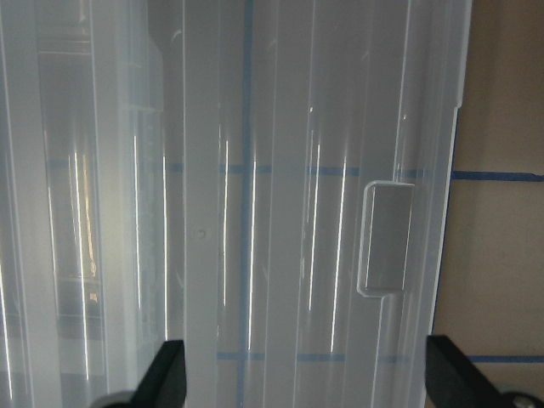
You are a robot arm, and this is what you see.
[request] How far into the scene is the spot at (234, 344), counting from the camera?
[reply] about 50.0 cm
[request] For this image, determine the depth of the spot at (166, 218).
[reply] about 46.6 cm
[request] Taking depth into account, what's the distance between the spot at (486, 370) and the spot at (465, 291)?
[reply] about 11.7 cm
